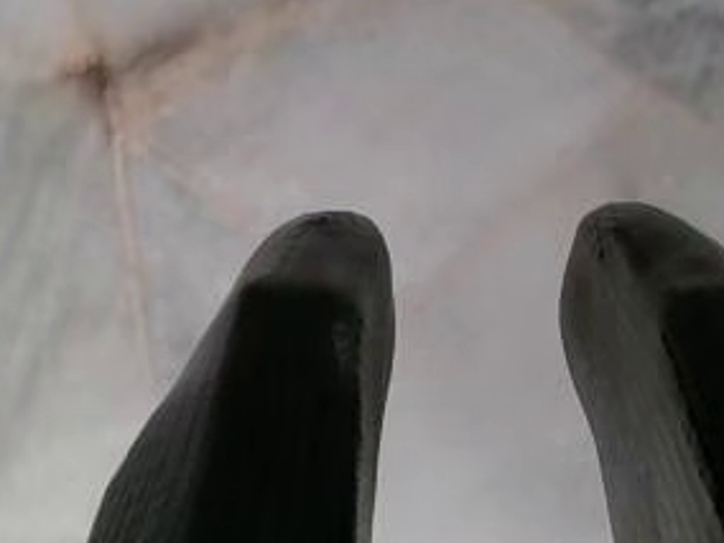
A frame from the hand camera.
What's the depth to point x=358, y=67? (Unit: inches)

Around 26.6 in

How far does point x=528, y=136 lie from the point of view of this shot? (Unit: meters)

Around 0.660 m

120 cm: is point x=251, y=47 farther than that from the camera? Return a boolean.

False

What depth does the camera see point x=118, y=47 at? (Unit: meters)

Around 0.703 m

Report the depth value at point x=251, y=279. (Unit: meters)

Around 0.086 m

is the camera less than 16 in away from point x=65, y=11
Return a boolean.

False

